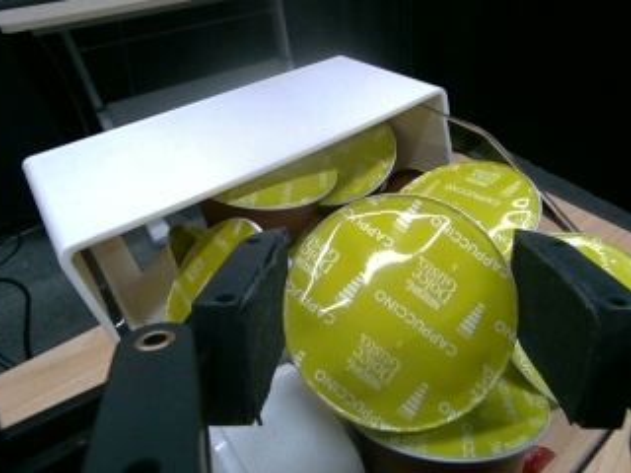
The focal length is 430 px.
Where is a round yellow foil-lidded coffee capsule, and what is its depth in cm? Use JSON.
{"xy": [401, 292], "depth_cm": 8.6}
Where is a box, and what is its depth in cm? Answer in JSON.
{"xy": [131, 174], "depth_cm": 12.8}
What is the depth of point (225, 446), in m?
0.094
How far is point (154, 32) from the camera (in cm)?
156.5
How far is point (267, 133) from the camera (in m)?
0.143
